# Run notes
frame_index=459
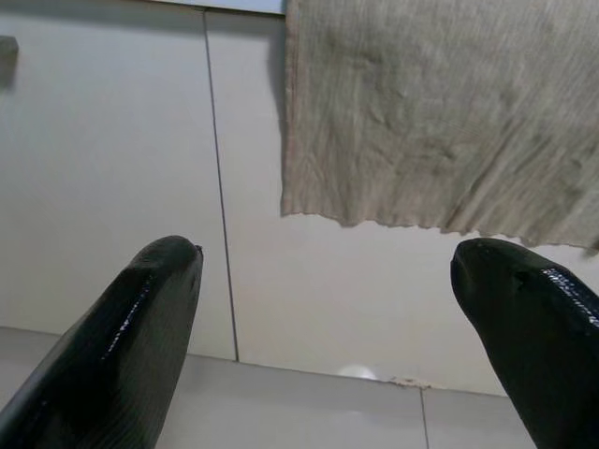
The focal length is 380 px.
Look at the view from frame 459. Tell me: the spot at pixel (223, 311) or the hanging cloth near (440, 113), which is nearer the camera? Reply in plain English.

The hanging cloth near (440, 113) is nearer.

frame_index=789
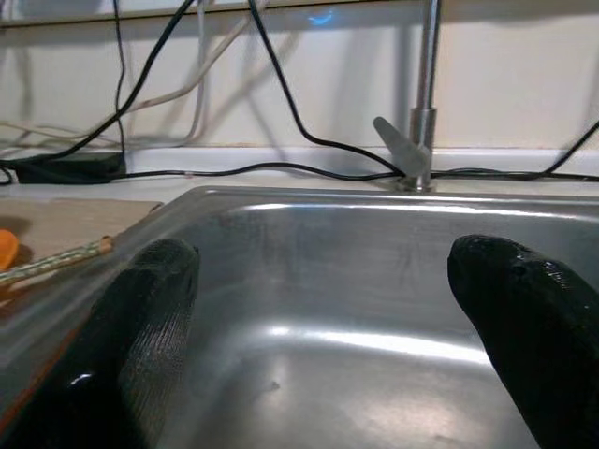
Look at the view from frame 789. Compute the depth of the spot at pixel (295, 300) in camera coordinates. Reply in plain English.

43.4cm, roughly.

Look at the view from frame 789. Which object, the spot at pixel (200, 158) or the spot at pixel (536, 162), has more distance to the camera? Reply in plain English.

It's the spot at pixel (200, 158).

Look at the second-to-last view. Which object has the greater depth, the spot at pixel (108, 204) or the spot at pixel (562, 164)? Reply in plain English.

It's the spot at pixel (108, 204).

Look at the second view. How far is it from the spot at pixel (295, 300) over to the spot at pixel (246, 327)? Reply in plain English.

The distance is about 6.3cm.

